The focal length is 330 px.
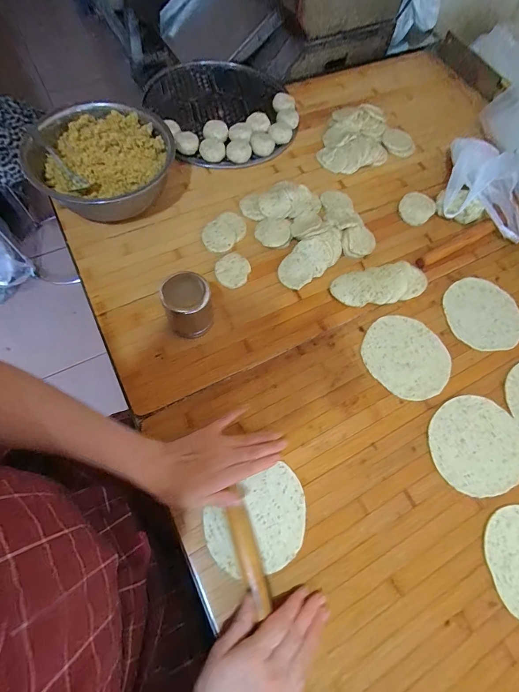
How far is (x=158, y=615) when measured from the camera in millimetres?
369

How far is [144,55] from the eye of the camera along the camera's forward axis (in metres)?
1.762

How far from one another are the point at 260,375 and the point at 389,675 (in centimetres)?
36.0

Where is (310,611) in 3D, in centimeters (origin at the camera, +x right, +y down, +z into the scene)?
(5.5, 28.7, 35.6)

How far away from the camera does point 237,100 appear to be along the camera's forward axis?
2.375ft

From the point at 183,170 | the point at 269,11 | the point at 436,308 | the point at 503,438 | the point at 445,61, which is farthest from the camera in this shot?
the point at 445,61

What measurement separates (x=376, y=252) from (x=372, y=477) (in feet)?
1.232

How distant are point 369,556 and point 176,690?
258 millimetres

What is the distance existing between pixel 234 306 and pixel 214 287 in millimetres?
49

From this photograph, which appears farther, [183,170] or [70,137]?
[183,170]

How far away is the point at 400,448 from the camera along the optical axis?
1.473 feet

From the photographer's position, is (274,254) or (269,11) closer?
(274,254)

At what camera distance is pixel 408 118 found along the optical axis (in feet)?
2.471

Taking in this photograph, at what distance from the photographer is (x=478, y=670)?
14.02 inches

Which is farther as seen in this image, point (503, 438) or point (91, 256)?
point (91, 256)

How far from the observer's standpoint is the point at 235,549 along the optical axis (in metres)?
0.390

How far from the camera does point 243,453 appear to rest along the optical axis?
407mm

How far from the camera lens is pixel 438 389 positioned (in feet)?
1.589

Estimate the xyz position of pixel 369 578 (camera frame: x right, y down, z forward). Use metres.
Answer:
(0.129, 0.272, 0.386)

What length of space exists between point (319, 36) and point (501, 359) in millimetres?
756

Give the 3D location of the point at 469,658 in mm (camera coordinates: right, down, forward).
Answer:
(229, 341, 360)

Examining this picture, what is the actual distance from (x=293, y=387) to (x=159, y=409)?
0.623 ft

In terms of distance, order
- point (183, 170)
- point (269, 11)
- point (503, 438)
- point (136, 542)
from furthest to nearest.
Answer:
1. point (269, 11)
2. point (183, 170)
3. point (503, 438)
4. point (136, 542)
